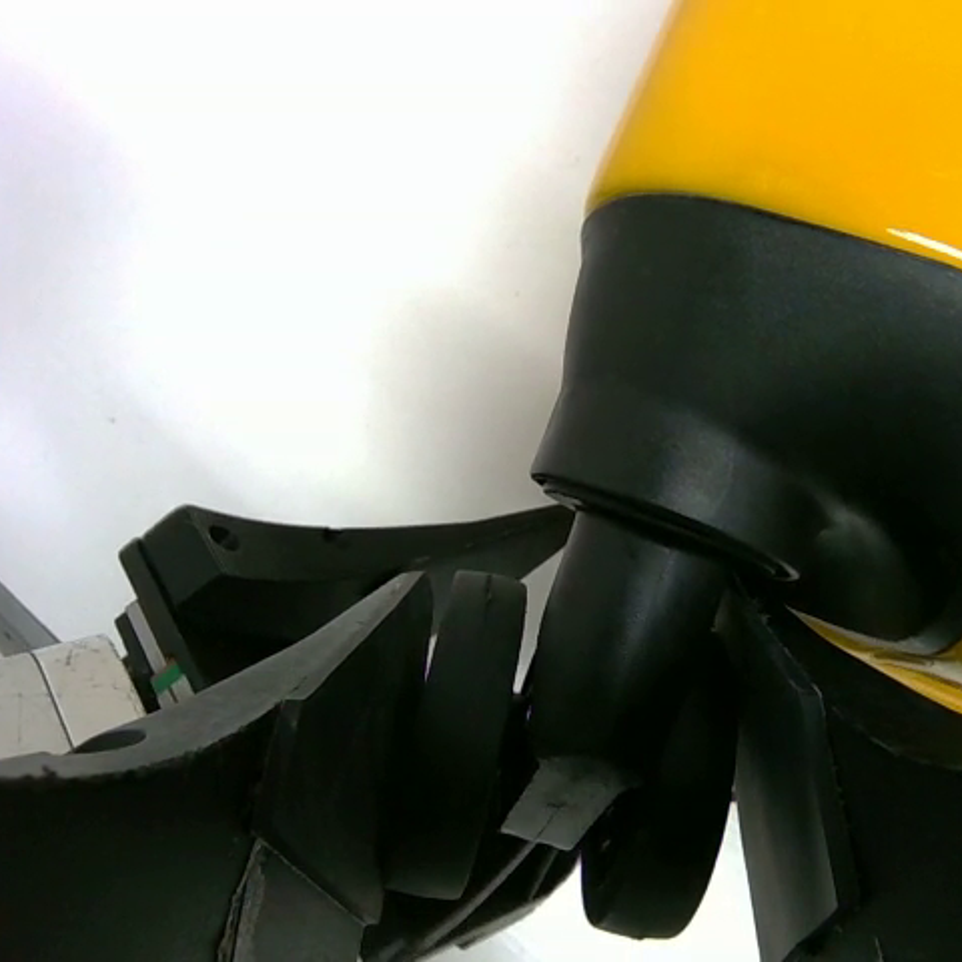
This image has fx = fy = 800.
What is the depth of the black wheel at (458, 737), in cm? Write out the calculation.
Physical span ≈ 5.2 cm
Opposite edges: (425, 896), (493, 573)
Span in the image = √((493 − 425)² + (896 − 573)²) = 330 px
Distance from the camera = focal length × physical span ÷ span in the image = 800 × 5.2 ÷ 330 = 12.6 cm
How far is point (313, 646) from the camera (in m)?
0.11
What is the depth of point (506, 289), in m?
0.36
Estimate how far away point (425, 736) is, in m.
0.12
